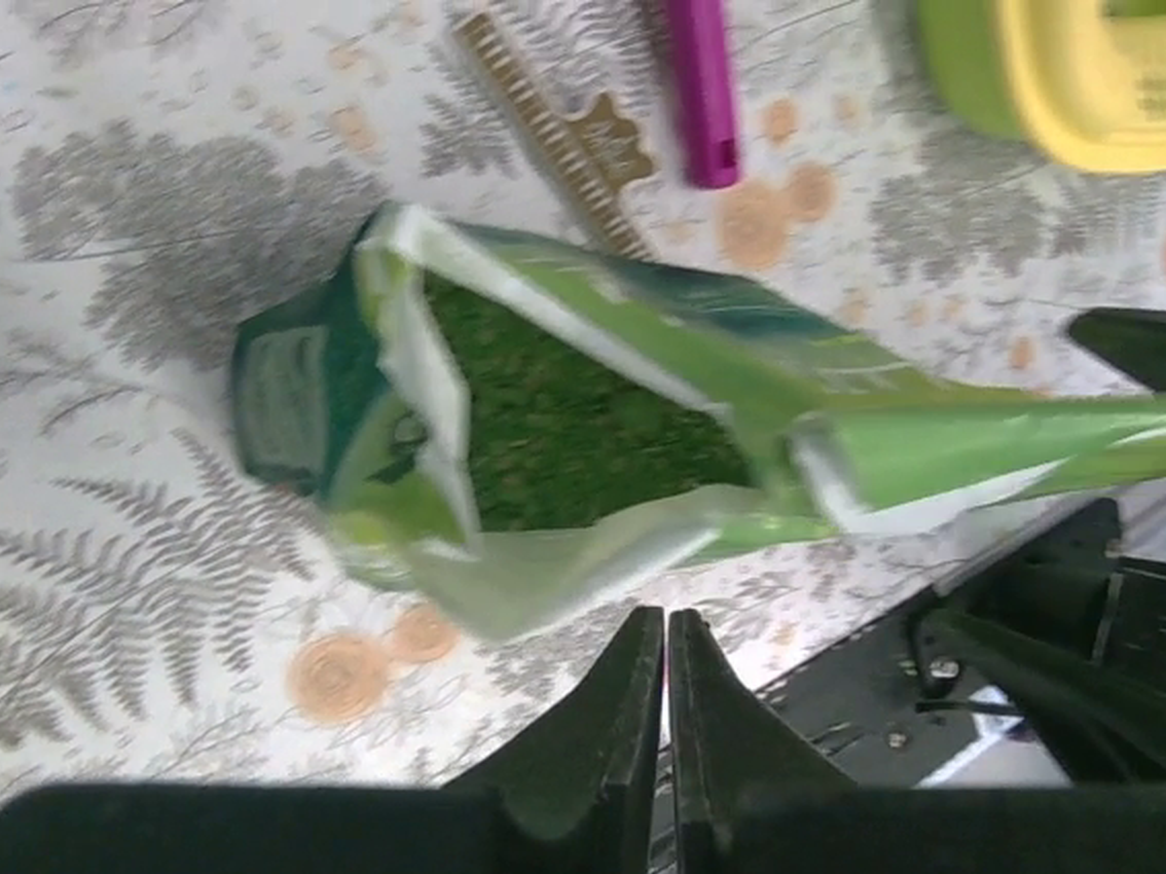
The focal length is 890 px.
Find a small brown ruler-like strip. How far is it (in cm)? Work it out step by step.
Location: (593, 153)
Opposite edges: (540, 152), (612, 97)
Size in pixels = √((612 − 540)² + (152 − 97)²) = 91 px
Real size ≈ 4.0 cm
Depth = focal length × real size ÷ size in pixels = 890 × 4.0 ÷ 91 = 39.1 cm
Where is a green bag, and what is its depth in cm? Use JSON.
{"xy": [840, 447], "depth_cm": 12.5}
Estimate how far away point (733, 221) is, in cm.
44.2
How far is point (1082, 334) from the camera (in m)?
0.23
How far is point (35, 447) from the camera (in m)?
0.31
